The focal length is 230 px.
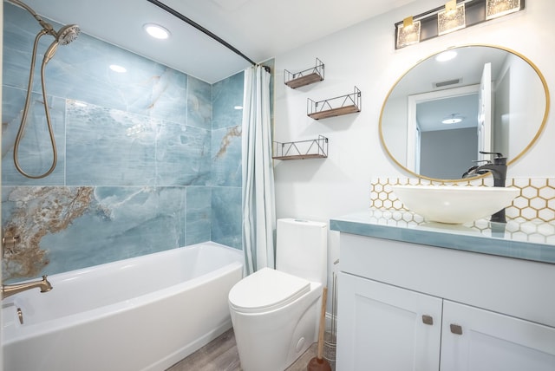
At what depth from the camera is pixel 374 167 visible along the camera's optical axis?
162cm

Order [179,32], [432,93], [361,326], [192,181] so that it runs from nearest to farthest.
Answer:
[361,326], [432,93], [179,32], [192,181]

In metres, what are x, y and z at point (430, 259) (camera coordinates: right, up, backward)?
(0.61, -0.30, -0.92)

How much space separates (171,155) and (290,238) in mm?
1483

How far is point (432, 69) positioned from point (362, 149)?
0.62 meters

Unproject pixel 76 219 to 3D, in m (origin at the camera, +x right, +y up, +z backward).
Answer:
(-1.54, -0.26, -1.76)

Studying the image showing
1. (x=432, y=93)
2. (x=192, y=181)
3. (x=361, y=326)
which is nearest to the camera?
(x=361, y=326)

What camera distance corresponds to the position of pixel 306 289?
1.49 m

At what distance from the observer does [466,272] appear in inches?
33.5

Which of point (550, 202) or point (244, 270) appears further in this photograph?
point (244, 270)

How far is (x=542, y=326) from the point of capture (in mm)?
743

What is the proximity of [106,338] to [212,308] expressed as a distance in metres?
0.65

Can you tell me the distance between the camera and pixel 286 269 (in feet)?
5.89

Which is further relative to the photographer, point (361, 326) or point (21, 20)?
point (21, 20)

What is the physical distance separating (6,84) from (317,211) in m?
2.31

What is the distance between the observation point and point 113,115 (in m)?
1.95

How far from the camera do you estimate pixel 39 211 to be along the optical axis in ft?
5.29

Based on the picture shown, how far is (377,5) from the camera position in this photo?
152 cm

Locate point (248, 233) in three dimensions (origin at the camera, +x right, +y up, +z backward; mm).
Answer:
(-247, -409, -1957)

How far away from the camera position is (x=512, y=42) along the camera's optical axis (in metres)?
1.22

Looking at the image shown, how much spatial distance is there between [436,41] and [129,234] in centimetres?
272

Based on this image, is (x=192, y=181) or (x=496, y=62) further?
(x=192, y=181)

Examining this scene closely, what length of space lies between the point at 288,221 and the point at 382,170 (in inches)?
31.1
